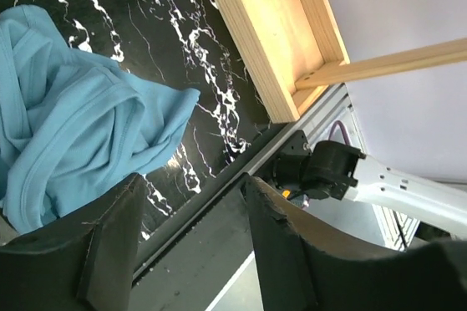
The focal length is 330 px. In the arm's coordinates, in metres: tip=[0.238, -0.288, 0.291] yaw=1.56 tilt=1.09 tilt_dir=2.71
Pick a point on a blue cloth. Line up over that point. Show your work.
Blue cloth: pixel (74, 123)
Spot straight below the gripper: (58, 167)
Offset right in the picture ≈ 0.009 m
Offset up in the picture ≈ 0.044 m
Picture right, in the arm's axes = (cos(yaw), sin(yaw)) = (cos(1.56), sin(1.56)) = (0.011, 1.000)
Picture up, in the arm's axes = (-sin(yaw), cos(yaw)) = (-1.000, 0.011)
Move = offset right · picture right + offset up · picture up = 0.009 · (0.011, 1.000) + 0.044 · (-1.000, 0.011) = (-0.044, 0.009) m
Target = tip + move = (0.238, -0.288) + (-0.044, 0.009) = (0.194, -0.279) m
Length of the move = √((-0.044)² + 0.009²) = 0.045 m
Already lined up (within 0.02 m)? 0.045 ≥ 0.02, so no
